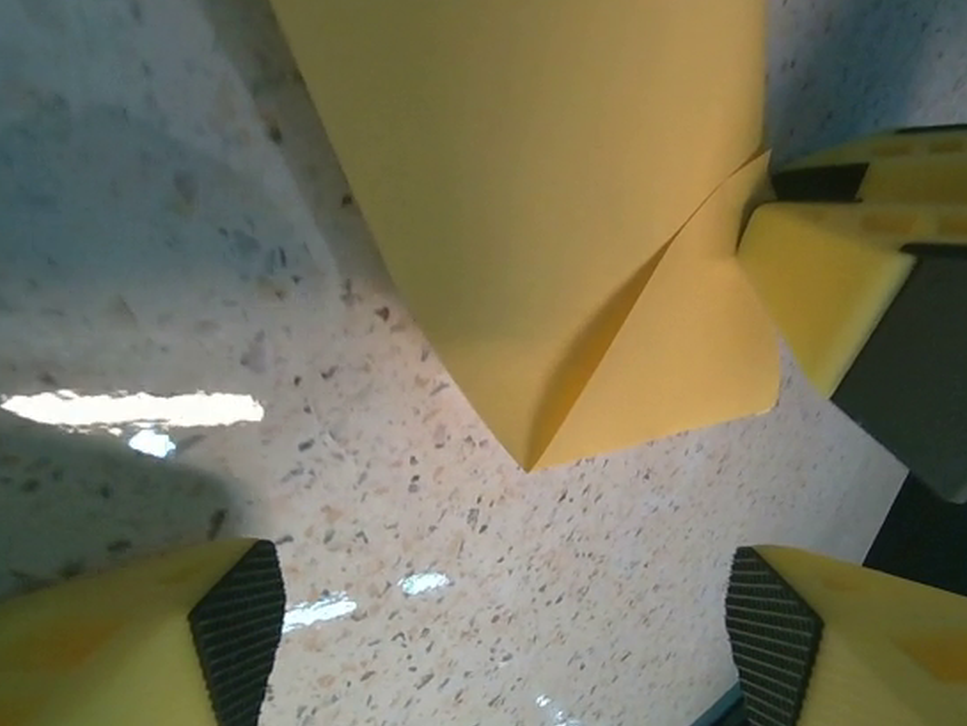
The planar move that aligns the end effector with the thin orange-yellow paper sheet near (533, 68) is 0.3cm to the right and 6.0cm up.
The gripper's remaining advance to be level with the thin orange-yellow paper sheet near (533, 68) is 3.4cm.
